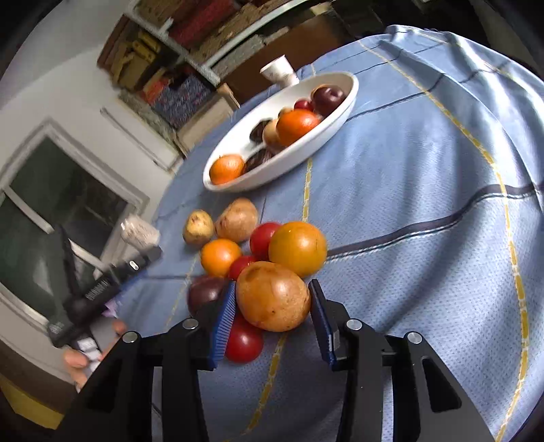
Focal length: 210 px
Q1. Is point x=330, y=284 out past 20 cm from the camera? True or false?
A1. false

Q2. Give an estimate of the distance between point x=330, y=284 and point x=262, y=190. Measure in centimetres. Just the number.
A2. 14.4

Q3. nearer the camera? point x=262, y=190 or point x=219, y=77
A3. point x=262, y=190

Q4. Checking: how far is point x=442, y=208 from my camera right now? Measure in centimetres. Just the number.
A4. 9.8

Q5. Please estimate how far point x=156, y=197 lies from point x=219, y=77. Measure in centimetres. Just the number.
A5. 98.0

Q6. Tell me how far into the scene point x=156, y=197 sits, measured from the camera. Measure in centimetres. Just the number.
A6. 137.2

